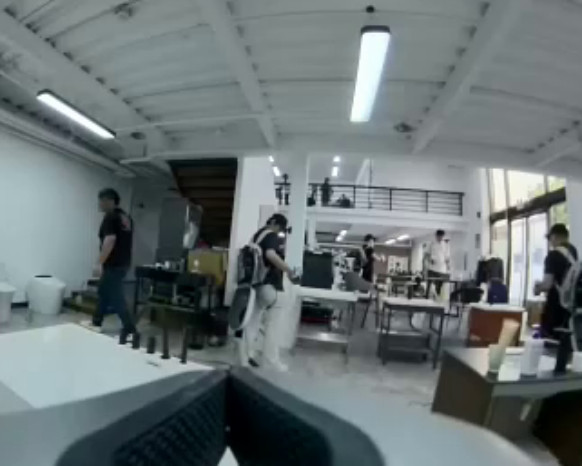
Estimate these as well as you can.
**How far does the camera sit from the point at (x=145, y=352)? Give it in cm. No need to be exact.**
127 cm.

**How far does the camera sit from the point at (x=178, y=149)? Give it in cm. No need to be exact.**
375 cm.

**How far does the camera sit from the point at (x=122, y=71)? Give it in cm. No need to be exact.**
216 cm.

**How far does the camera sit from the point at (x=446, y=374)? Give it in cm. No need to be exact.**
124 cm.

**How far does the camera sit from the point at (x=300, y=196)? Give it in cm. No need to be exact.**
358 cm.

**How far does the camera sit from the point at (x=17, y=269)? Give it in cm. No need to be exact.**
265 cm.

